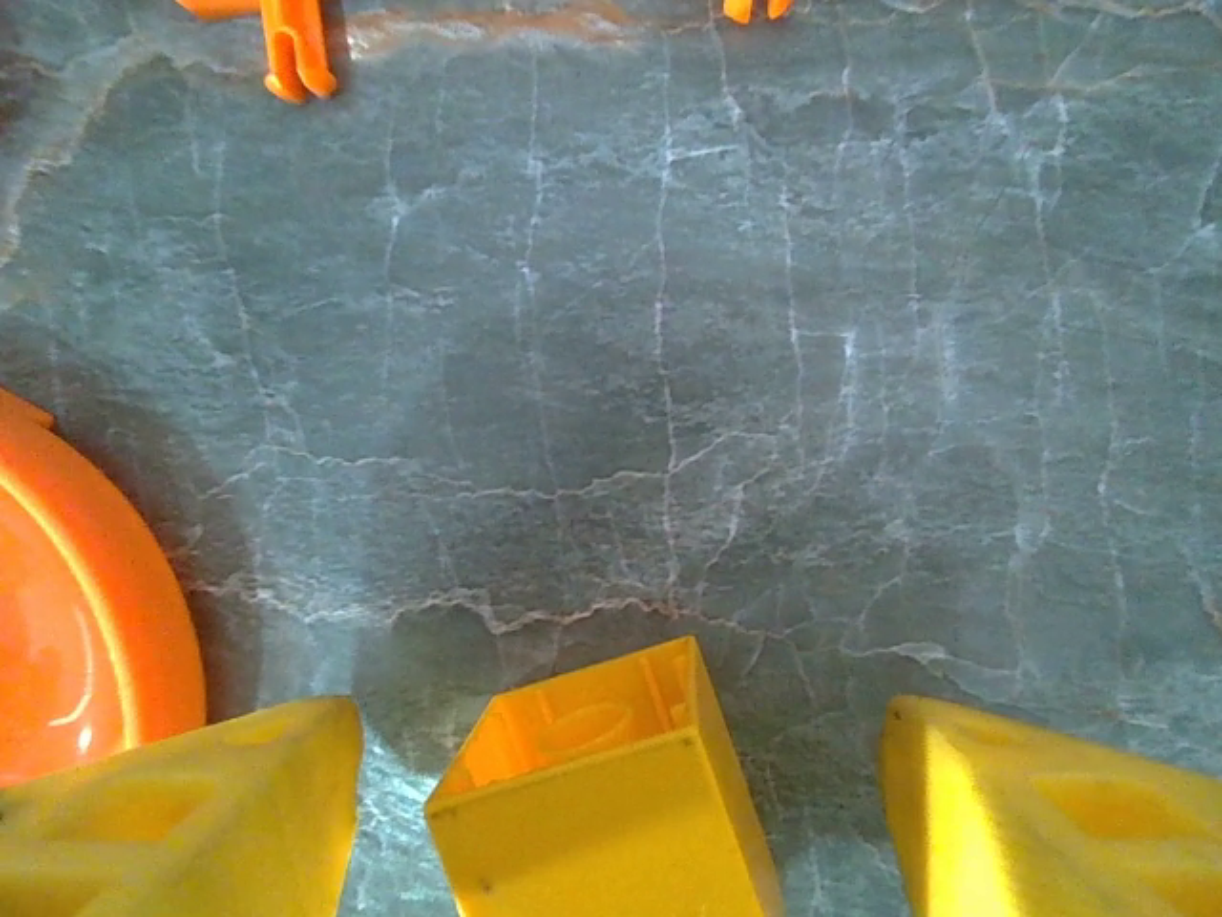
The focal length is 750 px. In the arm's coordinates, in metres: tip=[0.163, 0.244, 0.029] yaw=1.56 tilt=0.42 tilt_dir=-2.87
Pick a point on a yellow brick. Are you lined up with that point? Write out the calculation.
Yellow brick: pixel (592, 797)
Going straight down, the gripper lands at: (621, 733)
Error right in the picture ≈ -0.001 m
Error up in the picture ≈ 0.000 m
Picture right, in the arm's axes = (cos(yaw), sin(yaw)) = (cos(1.56), sin(1.56)) = (0.011, 1.000)
Picture up, in the arm's axes = (-sin(yaw), cos(yaw)) = (-1.000, 0.011)
Move = error right * picture right + error up * picture up = -0.001 * (0.011, 1.000) + 0.000 * (-1.000, 0.011) = (0.000, -0.001) m
Goal = tip + move = (0.163, 0.244) + (0.000, -0.001) = (0.163, 0.243) m
Distance to move = sqrt(0.000^2 + (-0.001)^2) = 0.001 m
Lined up (within 0.02 m)? 0.001 < 0.02, so yes
